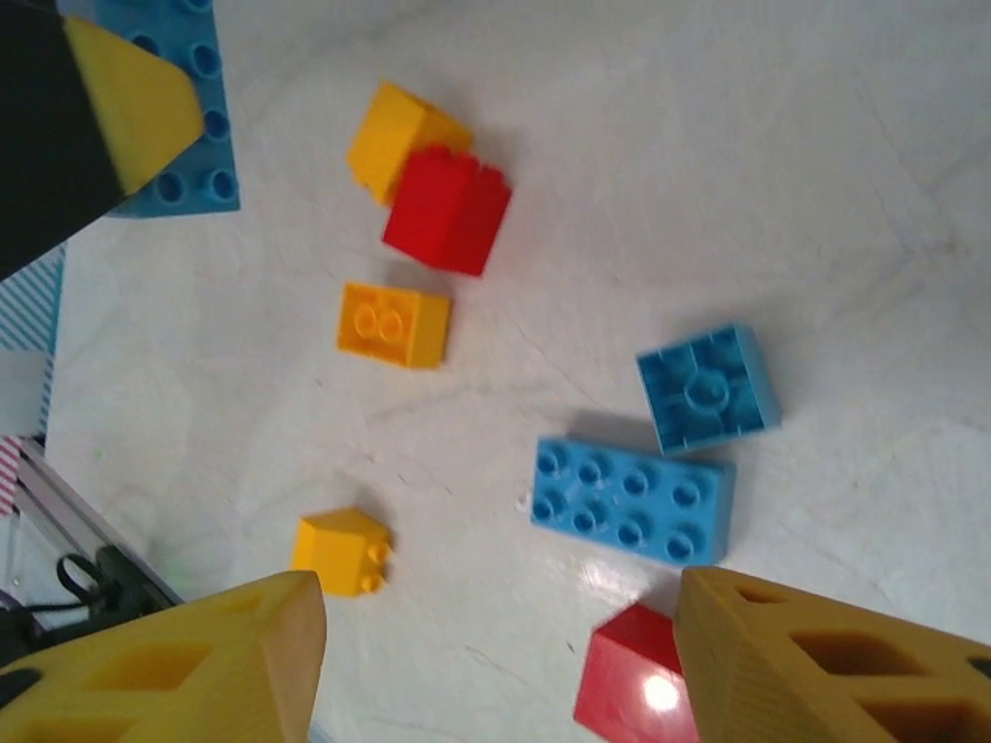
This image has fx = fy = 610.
To shrink the gap between the yellow lego located at x=397, y=325 and the long blue lego located at x=652, y=506, which way in the picture should the yellow lego located at x=397, y=325 be slid, left or right? Return JSON.
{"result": "right"}
Sweeping your eyes left to right across the picture, which one do you see second, the long blue lego located at x=652, y=506 or the red lego located at x=452, y=200? Return JSON.
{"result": "the long blue lego"}
If a perception system reported the yellow lego located at x=397, y=325's side relative to the gripper in the camera view without error, which side would it report, left or right? Return JSON.
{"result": "left"}
In a top-to-bottom list of what's in the photo, would the yellow lego located at x=397, y=325 be placed ahead of the long blue lego located at x=652, y=506? Return JSON.
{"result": "yes"}
